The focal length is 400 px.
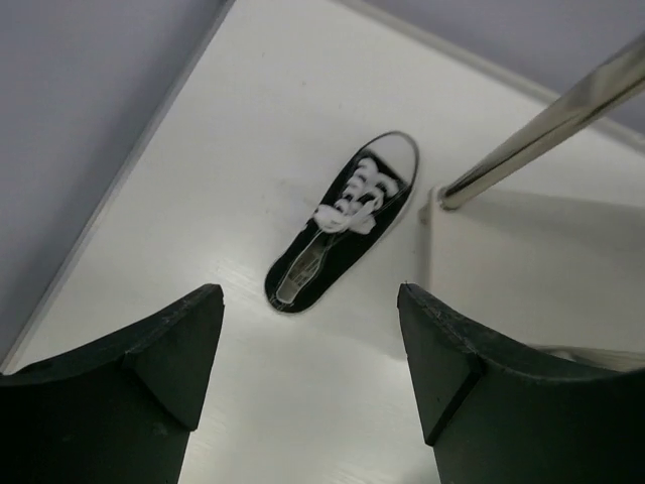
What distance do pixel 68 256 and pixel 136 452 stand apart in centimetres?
42.3

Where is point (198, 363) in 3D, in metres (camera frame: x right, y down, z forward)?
(-0.040, 0.036, 0.122)

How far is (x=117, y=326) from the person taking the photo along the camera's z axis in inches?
16.57

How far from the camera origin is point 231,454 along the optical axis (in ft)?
1.346

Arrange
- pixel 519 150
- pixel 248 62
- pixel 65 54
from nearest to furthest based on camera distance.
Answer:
pixel 519 150
pixel 65 54
pixel 248 62

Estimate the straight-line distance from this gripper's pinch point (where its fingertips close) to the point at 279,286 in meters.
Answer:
0.246

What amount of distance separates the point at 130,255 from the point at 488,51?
52.3 centimetres

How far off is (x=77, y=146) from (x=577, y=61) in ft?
1.942

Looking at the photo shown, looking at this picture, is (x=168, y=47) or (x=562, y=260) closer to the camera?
(x=562, y=260)

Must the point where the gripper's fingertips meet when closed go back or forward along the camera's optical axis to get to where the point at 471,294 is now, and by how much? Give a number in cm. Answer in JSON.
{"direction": "forward", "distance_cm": 25.9}

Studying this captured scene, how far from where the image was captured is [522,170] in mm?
510

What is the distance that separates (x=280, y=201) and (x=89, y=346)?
15.24 inches

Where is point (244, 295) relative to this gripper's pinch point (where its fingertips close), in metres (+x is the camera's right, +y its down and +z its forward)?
(-0.085, 0.038, 0.293)

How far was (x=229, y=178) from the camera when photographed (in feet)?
1.528

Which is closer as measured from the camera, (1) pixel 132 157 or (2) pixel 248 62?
(1) pixel 132 157

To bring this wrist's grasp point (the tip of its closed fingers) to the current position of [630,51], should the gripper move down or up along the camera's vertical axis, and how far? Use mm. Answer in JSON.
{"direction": "up", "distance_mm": 116}

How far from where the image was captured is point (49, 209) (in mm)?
393

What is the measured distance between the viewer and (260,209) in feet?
1.520

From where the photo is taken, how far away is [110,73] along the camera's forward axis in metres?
0.390

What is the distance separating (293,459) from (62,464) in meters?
0.400

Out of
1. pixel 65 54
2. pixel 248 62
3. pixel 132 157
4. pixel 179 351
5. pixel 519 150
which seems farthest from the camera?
pixel 248 62

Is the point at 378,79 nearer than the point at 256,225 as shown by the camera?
No

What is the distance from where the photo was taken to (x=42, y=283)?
0.421 meters

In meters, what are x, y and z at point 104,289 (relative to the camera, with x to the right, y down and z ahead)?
(-0.241, 0.046, 0.426)

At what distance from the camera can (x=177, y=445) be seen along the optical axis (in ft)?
0.351

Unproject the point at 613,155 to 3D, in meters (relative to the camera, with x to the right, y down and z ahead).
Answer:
(0.394, -0.126, 0.534)

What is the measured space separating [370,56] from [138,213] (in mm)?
353
